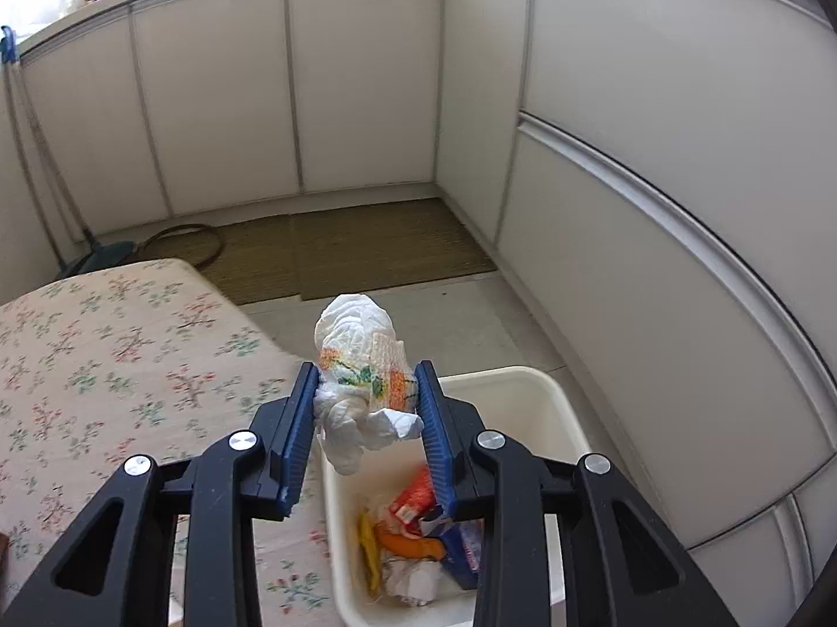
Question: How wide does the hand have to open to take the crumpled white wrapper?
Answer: About 3.0 cm.

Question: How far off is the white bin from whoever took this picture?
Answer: About 28.8 cm.

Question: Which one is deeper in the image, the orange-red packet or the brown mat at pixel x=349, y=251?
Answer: The brown mat.

